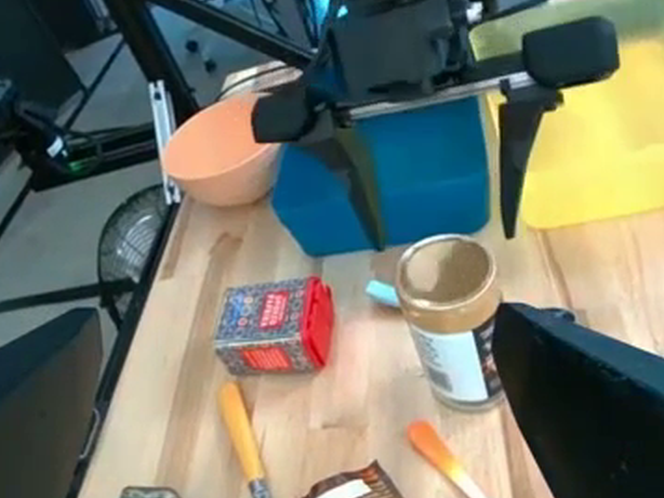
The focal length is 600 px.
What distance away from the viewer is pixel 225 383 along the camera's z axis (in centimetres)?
48.4

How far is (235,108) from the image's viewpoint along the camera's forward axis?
0.682m

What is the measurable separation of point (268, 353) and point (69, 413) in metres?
0.379

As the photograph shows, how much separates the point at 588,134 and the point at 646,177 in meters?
0.121

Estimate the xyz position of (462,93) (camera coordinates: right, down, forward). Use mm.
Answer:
(67, -82, 327)

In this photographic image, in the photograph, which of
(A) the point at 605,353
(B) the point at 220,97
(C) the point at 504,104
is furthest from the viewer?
(B) the point at 220,97

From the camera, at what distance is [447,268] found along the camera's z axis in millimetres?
364

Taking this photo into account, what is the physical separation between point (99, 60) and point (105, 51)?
7.8 cm

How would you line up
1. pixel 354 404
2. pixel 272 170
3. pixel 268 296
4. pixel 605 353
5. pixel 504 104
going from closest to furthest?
pixel 605 353 → pixel 504 104 → pixel 354 404 → pixel 268 296 → pixel 272 170

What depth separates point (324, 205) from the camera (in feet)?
1.682

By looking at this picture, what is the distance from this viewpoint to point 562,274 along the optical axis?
0.473m

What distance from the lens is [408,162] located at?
2.057ft

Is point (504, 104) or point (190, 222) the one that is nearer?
point (504, 104)

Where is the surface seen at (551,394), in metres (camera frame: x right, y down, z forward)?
(0.034, 0.023, 0.102)

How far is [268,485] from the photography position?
0.418m

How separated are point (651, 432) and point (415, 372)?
1.225ft

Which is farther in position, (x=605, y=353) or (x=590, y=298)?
(x=590, y=298)

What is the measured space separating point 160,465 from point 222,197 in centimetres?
27.6

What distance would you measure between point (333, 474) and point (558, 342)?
0.341 meters

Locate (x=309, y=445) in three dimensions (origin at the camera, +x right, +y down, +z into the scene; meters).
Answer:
(-0.017, 0.138, 0.432)

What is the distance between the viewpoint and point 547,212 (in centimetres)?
49.7

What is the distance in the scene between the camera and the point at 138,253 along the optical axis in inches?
50.16

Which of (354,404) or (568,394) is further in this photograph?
(354,404)
